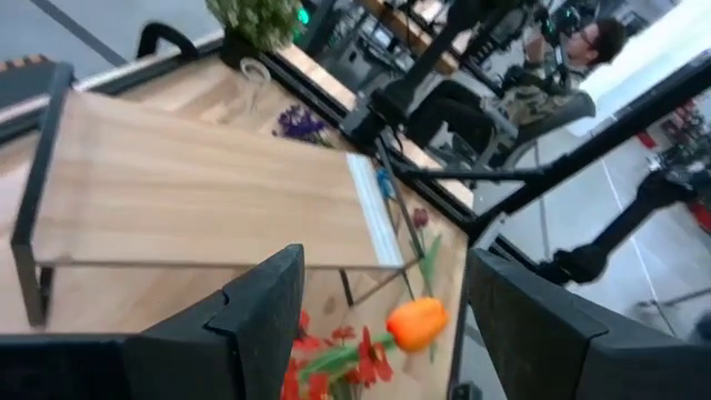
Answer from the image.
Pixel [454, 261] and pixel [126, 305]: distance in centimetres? about 63.4 cm
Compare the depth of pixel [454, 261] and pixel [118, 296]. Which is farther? pixel [454, 261]
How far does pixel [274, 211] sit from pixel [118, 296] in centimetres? about 21.0 cm
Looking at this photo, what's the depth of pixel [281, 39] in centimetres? about 67.8 cm
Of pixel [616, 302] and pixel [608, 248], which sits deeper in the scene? pixel [616, 302]
